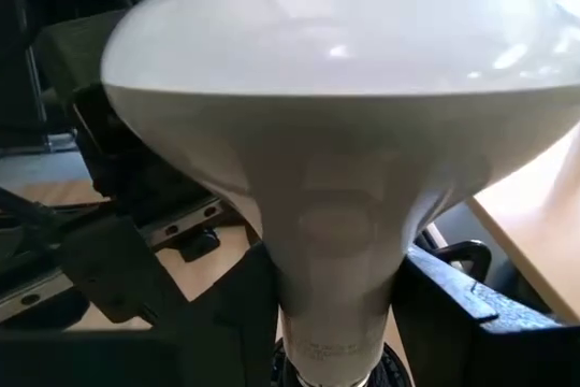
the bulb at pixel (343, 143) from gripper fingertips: 6.0 cm
